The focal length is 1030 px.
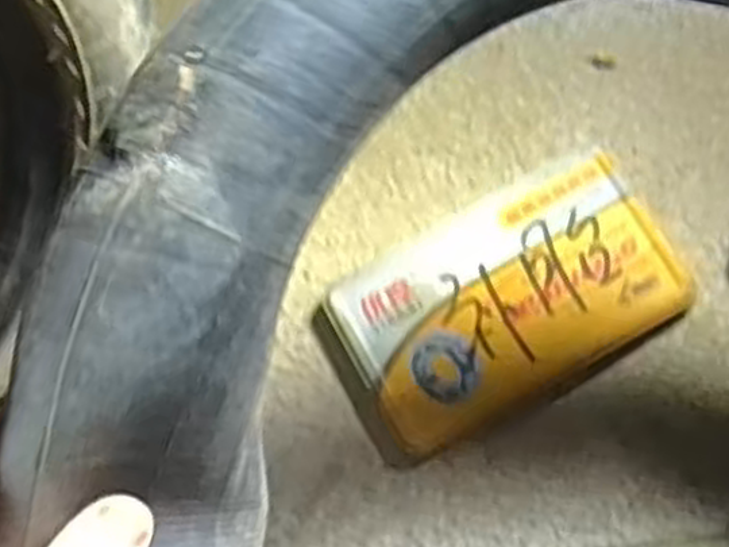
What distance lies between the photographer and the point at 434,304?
20.15 inches

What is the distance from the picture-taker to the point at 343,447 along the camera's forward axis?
511 millimetres

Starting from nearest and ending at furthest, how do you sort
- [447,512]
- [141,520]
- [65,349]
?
[65,349]
[141,520]
[447,512]

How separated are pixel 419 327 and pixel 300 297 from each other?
2.59 inches

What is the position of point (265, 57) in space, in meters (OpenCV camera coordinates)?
(-0.026, -0.057, 0.277)

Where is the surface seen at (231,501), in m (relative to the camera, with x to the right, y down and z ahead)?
(-0.040, 0.069, 0.314)

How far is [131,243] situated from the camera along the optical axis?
0.271 meters

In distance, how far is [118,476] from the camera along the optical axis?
29.3cm

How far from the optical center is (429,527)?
495 mm

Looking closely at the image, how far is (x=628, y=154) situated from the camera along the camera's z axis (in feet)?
1.760

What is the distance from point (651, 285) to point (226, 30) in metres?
0.296

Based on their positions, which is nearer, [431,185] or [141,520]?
[141,520]

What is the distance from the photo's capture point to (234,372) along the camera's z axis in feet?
0.962

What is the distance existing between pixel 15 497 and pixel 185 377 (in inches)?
2.04

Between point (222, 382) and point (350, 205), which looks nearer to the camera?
point (222, 382)

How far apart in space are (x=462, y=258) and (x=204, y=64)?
0.264m

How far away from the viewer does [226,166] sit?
0.275 meters

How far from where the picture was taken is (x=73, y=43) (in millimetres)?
374

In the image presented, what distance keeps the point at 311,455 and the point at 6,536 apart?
0.246 m

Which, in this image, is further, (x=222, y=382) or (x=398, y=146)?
(x=398, y=146)

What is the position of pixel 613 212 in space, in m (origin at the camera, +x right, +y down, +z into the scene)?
(0.126, -0.031, 0.516)

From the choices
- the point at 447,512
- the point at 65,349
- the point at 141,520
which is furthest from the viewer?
the point at 447,512

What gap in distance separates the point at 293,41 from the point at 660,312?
290 mm
